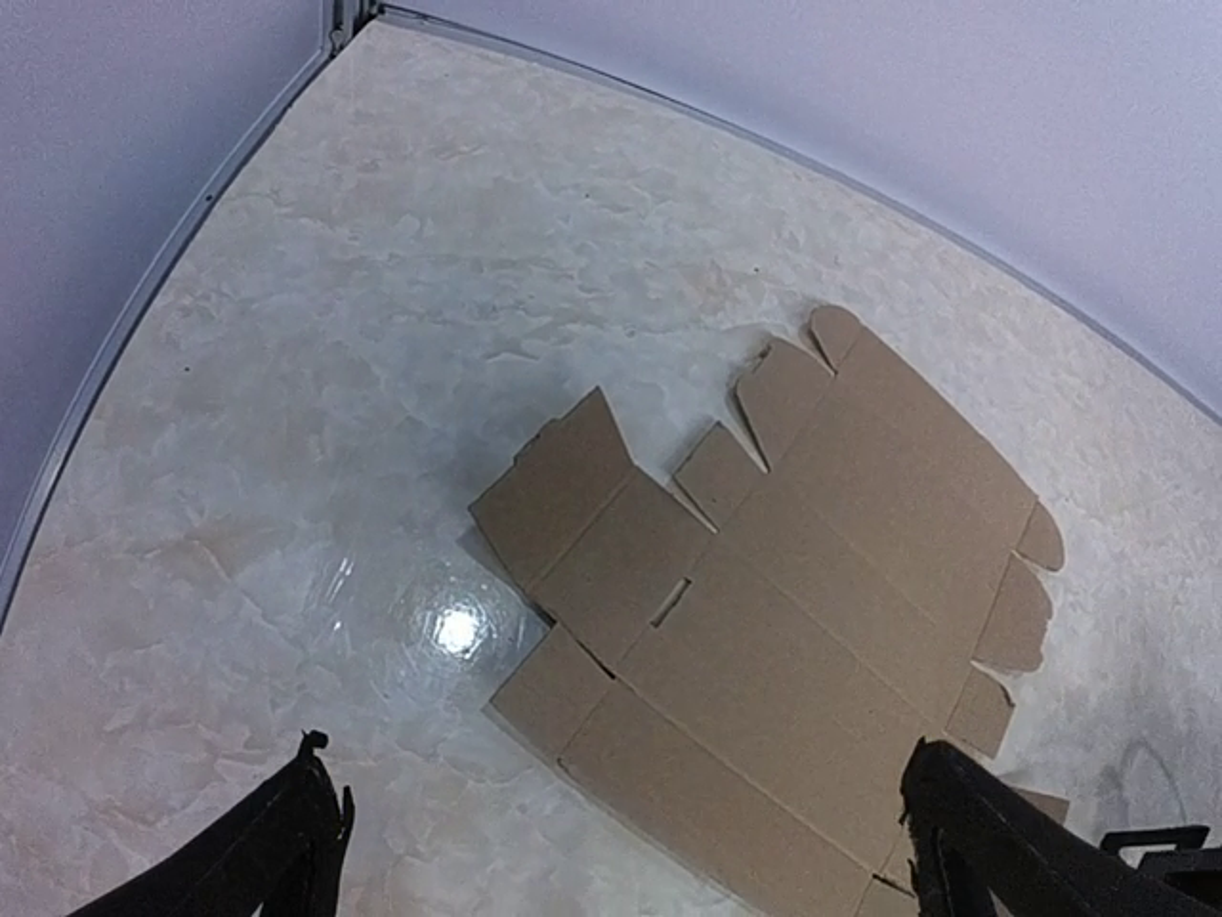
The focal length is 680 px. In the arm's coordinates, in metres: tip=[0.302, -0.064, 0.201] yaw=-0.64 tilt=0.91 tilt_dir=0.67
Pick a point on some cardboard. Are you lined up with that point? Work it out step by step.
Cardboard: at (745, 667)
Where the gripper would land, going straight down: (477, 756)
Error right in the picture ~ 0.129 m
Error up in the picture ~ 0.040 m
Picture right, in the arm's axes = (cos(yaw), sin(yaw)) = (cos(-0.64), sin(-0.64)) = (0.802, -0.597)
Picture up, in the arm's axes = (-sin(yaw), cos(yaw)) = (0.597, 0.802)
Move = error right * picture right + error up * picture up = 0.129 * (0.802, -0.597) + 0.040 * (0.597, 0.802) = (0.127, -0.045) m
Goal = tip + move = (0.302, -0.064) + (0.127, -0.045) = (0.429, -0.109) m
Distance to move = sqrt(0.127**2 + (-0.045)**2) = 0.135 m
Lined up (within 0.02 m)? 0.135 >= 0.02, so no
